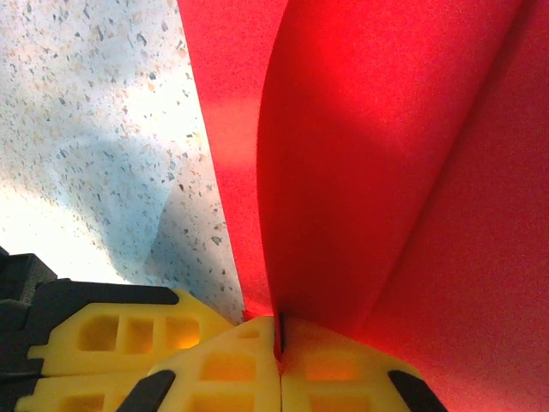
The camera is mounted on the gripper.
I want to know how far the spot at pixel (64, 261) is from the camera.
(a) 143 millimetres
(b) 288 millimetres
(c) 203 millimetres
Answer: c
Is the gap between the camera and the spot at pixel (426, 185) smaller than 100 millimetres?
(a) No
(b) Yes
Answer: b
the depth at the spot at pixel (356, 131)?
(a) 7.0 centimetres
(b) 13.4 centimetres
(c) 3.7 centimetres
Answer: a
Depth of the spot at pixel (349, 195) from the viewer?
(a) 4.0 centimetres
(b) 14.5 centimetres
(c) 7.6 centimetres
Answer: c
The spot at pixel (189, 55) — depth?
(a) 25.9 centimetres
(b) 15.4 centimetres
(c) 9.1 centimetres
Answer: c
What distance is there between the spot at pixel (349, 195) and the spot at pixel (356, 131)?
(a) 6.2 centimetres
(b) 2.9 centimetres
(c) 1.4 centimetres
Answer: c
